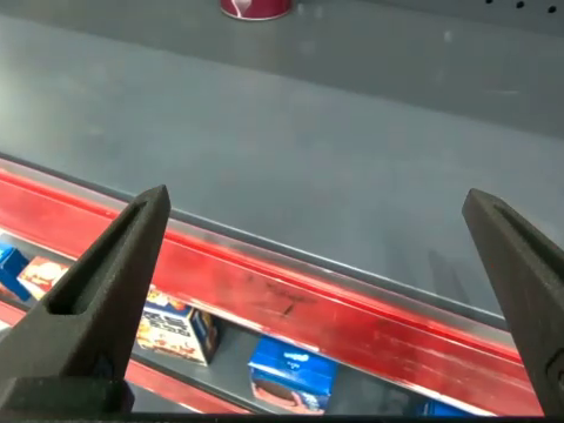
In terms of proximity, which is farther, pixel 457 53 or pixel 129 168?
pixel 457 53

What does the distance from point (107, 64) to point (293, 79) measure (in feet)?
0.433

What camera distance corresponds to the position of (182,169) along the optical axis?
206 millimetres

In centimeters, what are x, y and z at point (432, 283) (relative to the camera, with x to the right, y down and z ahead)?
(6.4, 3.1, 16.1)

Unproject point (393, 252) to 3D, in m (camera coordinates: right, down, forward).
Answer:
(0.050, 0.018, 0.171)

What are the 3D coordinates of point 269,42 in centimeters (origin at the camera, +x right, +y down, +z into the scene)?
(-0.9, -12.7, 28.7)

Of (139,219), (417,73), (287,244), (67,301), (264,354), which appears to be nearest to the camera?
(67,301)

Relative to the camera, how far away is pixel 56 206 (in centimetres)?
20.8

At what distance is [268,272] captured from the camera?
0.175 metres

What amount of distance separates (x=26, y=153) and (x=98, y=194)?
0.064 metres

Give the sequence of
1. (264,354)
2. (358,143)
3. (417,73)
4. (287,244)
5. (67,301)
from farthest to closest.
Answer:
(264,354)
(417,73)
(358,143)
(287,244)
(67,301)

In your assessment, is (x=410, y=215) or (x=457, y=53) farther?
(x=457, y=53)

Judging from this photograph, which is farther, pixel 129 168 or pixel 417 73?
pixel 417 73

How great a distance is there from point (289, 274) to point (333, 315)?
0.085 ft

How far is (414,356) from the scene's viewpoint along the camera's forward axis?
0.158 meters

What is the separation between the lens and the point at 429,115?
0.757 feet

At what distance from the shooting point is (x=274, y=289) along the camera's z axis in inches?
6.82

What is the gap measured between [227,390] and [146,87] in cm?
39.5

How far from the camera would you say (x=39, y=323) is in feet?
0.237

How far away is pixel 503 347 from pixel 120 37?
316 mm

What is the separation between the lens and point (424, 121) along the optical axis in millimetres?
227

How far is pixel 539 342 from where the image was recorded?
8.3cm

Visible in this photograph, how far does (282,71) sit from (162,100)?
0.271 ft
